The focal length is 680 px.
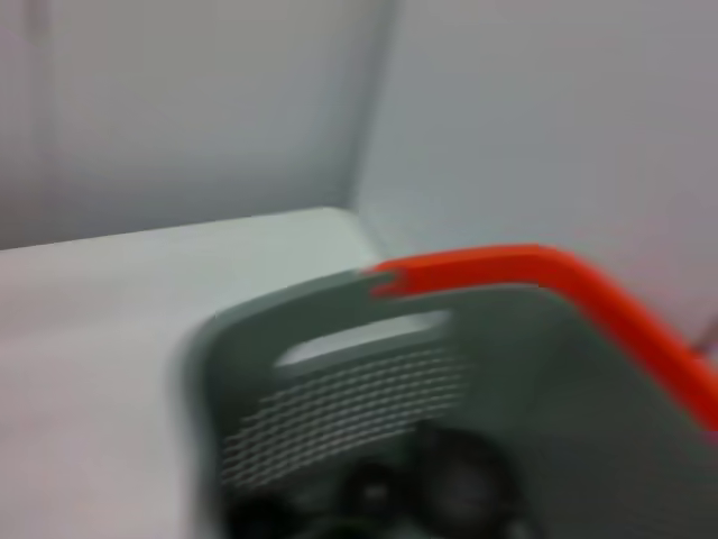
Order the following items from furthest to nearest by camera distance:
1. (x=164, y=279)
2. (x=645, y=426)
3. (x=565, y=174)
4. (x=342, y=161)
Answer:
(x=342, y=161)
(x=164, y=279)
(x=565, y=174)
(x=645, y=426)

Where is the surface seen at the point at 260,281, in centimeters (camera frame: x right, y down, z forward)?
(-9.9, 0.7, 63.8)

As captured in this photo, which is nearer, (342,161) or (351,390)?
(351,390)

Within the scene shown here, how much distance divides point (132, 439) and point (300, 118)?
0.364 meters

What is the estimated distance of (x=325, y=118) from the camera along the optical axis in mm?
711

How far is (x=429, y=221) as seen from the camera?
0.638 metres

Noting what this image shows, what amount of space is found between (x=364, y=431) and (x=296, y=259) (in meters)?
0.246

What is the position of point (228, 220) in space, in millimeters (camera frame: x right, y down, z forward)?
(-142, -54, 701)

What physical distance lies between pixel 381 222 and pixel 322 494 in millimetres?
318

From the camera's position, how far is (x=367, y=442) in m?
0.477

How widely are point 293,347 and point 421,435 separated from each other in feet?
0.499

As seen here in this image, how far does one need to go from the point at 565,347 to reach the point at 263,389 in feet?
0.645

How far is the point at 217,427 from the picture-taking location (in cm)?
37.7

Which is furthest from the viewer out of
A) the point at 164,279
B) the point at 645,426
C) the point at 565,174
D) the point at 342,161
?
the point at 342,161

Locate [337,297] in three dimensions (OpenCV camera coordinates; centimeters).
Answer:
(-1.6, 1.3, 37.0)

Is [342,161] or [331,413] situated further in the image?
[342,161]

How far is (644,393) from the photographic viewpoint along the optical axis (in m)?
0.400

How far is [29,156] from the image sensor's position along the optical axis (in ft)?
2.071

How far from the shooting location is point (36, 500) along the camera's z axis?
446 mm

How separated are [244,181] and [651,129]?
1.440 ft

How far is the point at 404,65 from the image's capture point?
62.0cm

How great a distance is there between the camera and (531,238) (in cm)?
52.9
